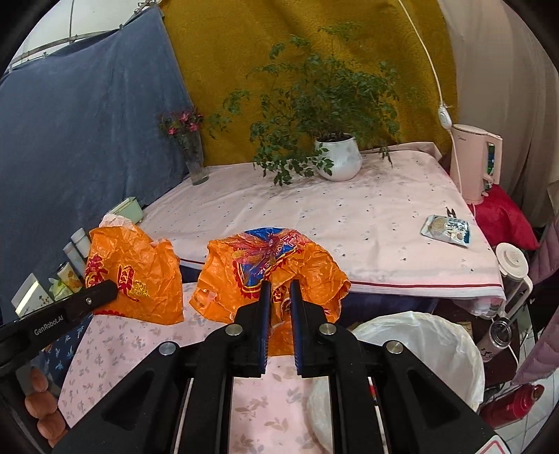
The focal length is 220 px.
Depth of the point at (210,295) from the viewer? The point at (210,295) sits about 15.0 cm away.
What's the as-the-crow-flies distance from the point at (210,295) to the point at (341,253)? They're about 31.2 cm apart.
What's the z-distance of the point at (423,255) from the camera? Around 34.4 cm.
